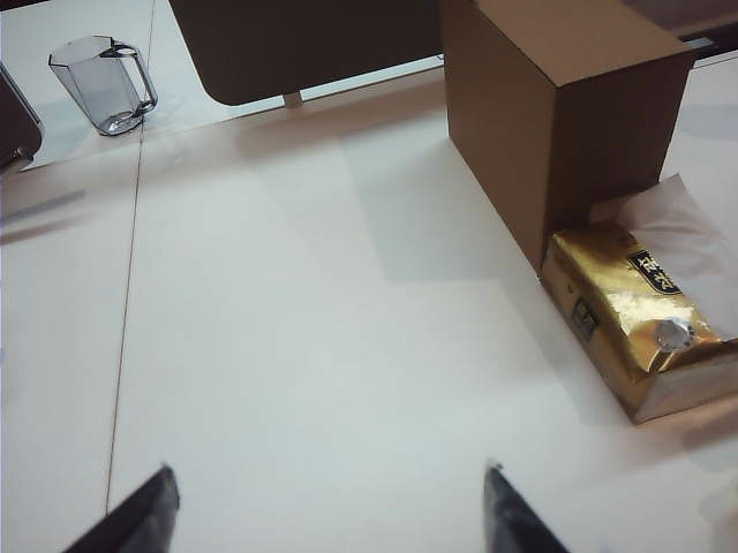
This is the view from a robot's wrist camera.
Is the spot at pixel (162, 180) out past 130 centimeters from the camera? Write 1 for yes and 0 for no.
0
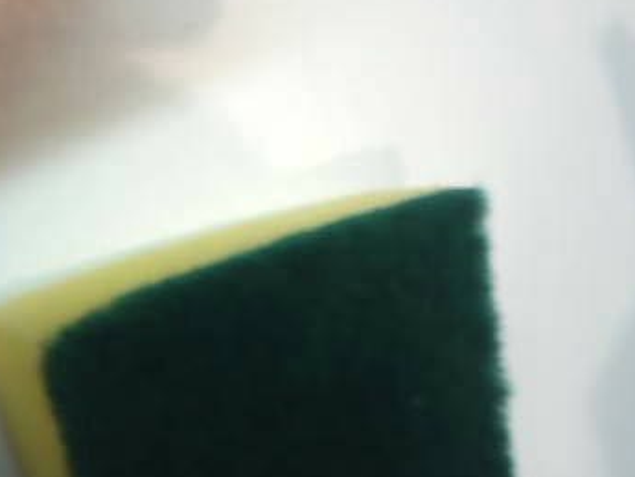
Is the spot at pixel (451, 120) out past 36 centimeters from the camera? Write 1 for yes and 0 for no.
0
